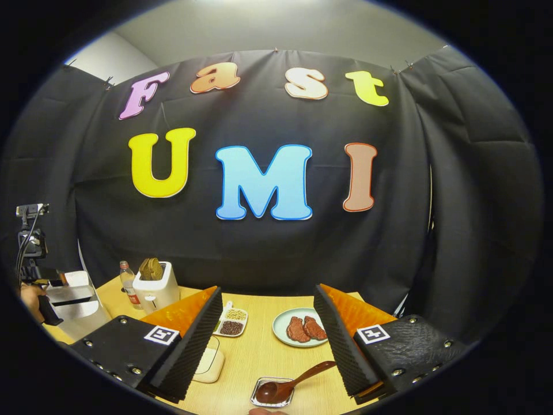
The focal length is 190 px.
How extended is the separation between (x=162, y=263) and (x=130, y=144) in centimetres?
58.9

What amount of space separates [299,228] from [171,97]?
2.774 feet

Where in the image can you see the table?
(267,351)

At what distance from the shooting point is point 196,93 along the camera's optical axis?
586mm

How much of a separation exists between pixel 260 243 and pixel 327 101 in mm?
704

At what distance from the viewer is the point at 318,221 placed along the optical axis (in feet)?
2.19

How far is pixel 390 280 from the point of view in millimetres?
668

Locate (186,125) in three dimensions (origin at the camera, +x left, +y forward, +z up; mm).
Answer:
(351, 599, 371)

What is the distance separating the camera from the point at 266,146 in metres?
0.63

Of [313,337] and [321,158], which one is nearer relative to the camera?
[313,337]

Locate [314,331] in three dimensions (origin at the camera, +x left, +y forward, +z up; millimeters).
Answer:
(-117, 418, -411)

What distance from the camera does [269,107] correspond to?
24.33 inches

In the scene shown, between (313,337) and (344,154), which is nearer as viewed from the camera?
(313,337)

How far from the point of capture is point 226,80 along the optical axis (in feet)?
1.95

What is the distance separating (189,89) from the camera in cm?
58.0

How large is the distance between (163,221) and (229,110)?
0.56 meters

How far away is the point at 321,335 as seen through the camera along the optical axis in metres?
0.40

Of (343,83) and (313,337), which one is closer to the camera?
(313,337)
